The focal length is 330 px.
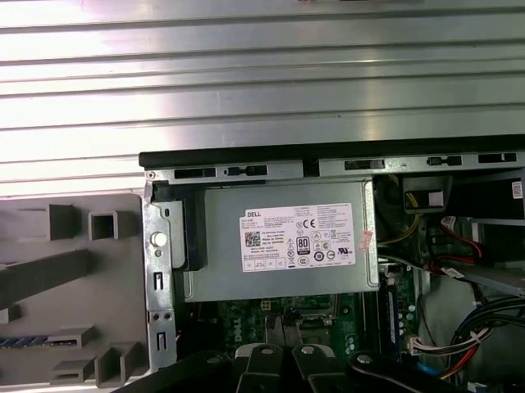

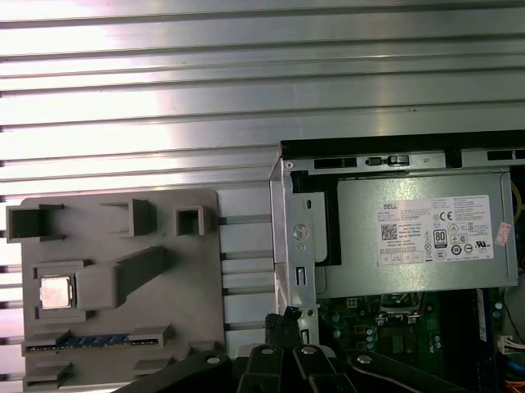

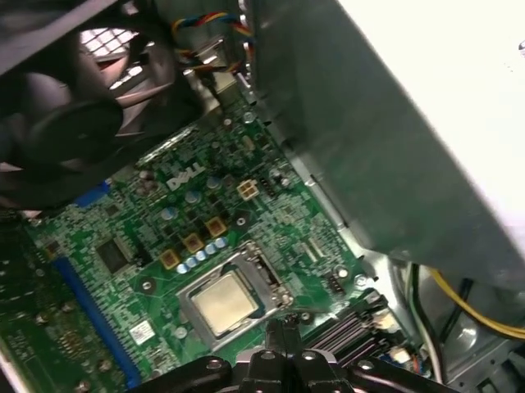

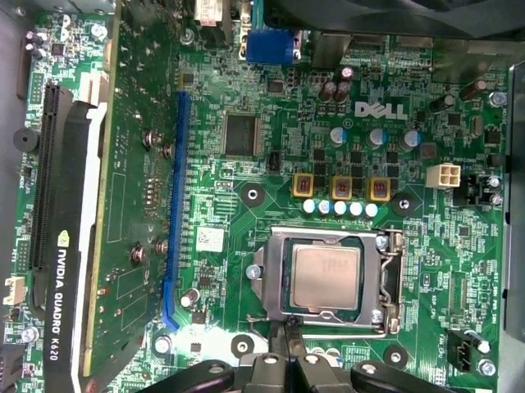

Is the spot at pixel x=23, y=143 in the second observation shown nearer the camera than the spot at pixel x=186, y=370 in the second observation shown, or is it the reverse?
the spot at pixel x=186, y=370 in the second observation shown
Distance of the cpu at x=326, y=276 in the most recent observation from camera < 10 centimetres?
no
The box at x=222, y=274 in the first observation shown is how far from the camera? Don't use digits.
twenty-two centimetres
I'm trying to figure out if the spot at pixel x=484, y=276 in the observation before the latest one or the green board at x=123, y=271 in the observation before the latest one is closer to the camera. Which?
the spot at pixel x=484, y=276 in the observation before the latest one
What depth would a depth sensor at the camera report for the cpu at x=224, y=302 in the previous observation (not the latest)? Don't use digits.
twenty-one centimetres
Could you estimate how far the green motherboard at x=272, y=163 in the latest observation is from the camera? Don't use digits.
sixteen centimetres
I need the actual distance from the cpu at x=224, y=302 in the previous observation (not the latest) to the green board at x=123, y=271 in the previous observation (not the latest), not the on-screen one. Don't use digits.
seven centimetres
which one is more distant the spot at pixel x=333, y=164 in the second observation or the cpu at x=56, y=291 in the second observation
the cpu at x=56, y=291 in the second observation
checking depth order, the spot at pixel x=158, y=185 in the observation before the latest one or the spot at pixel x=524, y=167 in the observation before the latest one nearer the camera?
the spot at pixel x=524, y=167 in the observation before the latest one
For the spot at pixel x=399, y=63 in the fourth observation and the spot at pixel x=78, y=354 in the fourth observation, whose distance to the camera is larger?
the spot at pixel x=399, y=63 in the fourth observation
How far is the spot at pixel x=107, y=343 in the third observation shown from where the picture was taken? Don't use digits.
twenty centimetres
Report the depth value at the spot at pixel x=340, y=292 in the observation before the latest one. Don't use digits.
twenty-one centimetres
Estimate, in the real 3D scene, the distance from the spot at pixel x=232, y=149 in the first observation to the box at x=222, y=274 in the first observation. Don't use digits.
eight centimetres
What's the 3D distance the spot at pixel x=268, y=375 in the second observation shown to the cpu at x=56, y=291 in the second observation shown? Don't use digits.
thirty-four centimetres
